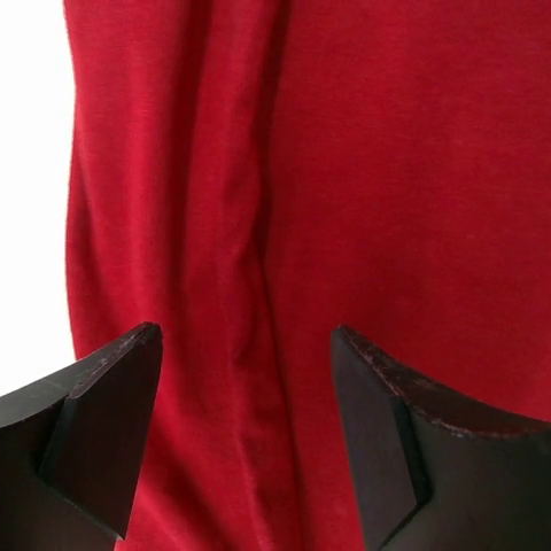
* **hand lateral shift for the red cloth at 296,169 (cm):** 1.8 to the right
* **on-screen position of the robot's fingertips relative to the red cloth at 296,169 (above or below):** below
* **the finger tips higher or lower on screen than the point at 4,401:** higher
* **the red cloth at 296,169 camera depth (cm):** 14.4
